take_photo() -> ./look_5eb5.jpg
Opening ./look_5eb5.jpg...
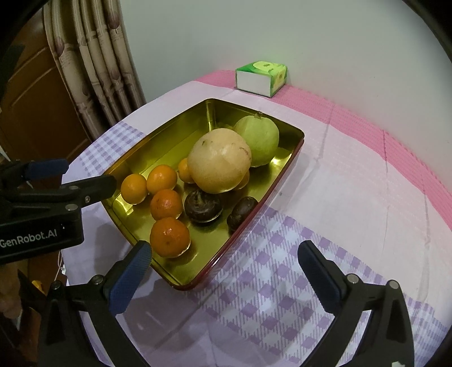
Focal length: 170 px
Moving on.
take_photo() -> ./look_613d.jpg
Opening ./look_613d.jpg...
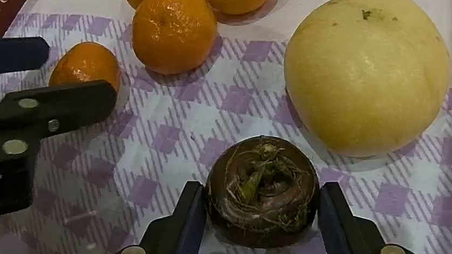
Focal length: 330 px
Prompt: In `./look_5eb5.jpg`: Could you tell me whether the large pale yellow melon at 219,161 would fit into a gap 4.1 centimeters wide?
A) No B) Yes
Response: A

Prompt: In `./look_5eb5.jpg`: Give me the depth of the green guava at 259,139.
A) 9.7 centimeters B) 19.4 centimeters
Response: B

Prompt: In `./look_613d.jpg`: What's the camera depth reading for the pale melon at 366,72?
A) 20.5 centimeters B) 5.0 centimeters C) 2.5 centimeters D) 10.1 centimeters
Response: D

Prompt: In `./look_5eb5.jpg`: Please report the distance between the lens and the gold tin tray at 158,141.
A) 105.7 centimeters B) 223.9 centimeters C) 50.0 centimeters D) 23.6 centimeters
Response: D

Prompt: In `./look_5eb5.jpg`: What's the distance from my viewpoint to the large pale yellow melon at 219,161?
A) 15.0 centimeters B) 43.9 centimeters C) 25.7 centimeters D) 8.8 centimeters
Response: A

